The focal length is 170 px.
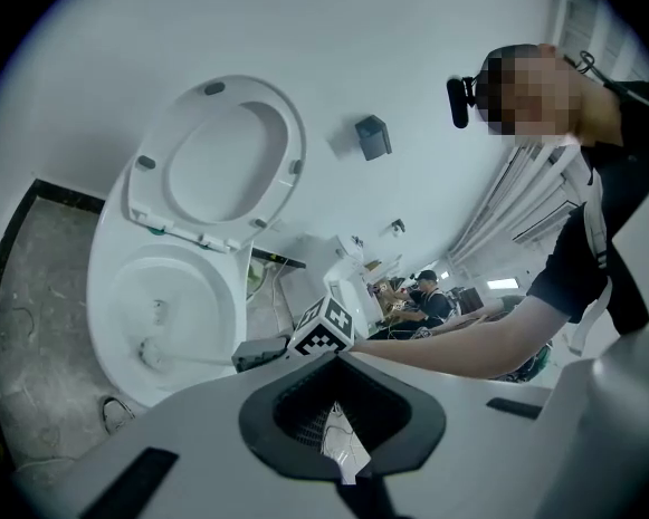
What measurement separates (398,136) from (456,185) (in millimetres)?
1170

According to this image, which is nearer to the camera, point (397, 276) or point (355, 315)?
point (355, 315)

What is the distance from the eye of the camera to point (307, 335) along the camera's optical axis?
204 mm

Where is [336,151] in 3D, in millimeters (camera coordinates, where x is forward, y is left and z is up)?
(751, -57, 534)

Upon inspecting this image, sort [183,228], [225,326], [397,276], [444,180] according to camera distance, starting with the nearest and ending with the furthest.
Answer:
1. [183,228]
2. [225,326]
3. [444,180]
4. [397,276]

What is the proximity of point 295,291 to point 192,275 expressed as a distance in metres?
0.89

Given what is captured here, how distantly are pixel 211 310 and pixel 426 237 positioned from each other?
9.390ft

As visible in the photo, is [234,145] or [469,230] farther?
[469,230]

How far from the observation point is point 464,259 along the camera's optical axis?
12.274ft

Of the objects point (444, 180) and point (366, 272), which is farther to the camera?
point (366, 272)

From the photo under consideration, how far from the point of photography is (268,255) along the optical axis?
1299 mm

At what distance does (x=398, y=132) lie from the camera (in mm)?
743

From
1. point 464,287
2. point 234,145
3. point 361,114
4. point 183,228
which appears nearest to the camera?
point 234,145

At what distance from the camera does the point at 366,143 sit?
2.144 ft

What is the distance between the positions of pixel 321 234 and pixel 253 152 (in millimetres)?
1006

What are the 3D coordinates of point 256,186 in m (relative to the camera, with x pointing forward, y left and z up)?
(0.420, 0.183, 0.196)

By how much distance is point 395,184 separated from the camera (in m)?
1.14

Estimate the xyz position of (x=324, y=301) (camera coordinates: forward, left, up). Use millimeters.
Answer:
(242, 0, -62)

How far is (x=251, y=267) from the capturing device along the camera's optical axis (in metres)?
1.04

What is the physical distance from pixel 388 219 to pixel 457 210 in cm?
137.7

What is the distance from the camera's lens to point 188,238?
0.39m

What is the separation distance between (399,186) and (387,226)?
53.3 cm

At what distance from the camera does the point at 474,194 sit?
1.73 metres
